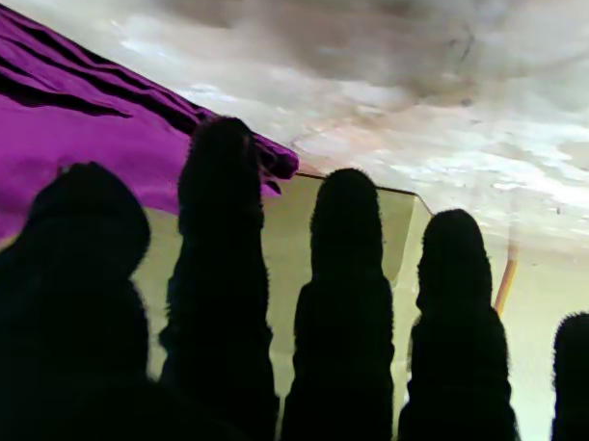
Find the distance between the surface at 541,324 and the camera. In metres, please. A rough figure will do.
0.65 metres.
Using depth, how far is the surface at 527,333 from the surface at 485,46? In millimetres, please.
629 millimetres.
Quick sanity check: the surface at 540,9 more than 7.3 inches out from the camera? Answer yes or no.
No.
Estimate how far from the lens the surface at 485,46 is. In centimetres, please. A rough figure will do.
11 centimetres.
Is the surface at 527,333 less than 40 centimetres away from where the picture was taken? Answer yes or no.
No.
